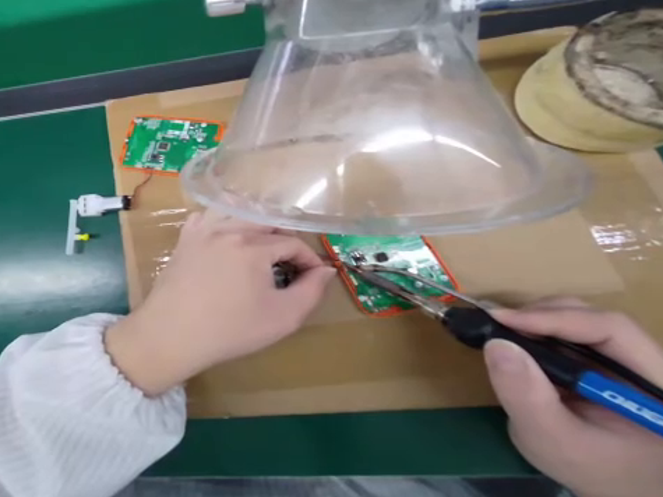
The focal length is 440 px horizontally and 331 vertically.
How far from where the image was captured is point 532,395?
258mm

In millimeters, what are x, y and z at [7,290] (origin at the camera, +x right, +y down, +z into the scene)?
(-249, 54, 316)

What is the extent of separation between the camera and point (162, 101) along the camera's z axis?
317 mm

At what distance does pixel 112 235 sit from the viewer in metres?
0.323

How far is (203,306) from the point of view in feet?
0.802

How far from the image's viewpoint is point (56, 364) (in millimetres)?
231

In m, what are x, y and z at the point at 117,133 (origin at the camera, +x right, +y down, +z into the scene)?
(-0.162, -0.114, 0.312)

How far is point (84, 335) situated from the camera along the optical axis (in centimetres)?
25.2

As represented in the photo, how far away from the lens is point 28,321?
315mm

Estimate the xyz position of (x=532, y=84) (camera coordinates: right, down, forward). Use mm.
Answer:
(131, -145, 332)

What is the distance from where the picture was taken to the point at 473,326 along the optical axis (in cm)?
27.9

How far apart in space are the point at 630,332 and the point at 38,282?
0.346 meters

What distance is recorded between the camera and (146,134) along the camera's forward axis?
0.309 m
